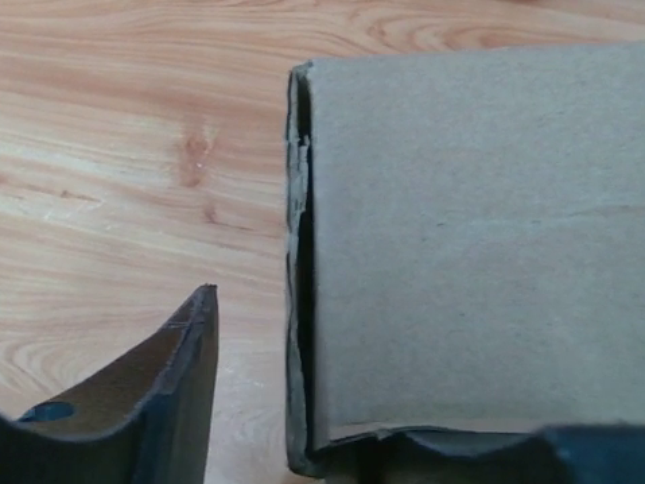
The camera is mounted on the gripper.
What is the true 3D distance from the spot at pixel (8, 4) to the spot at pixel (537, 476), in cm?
36.4

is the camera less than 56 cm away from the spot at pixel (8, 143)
yes

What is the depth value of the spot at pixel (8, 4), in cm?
30.8

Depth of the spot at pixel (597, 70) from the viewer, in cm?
8.0

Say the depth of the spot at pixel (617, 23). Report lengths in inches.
11.7

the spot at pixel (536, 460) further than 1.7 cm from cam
yes

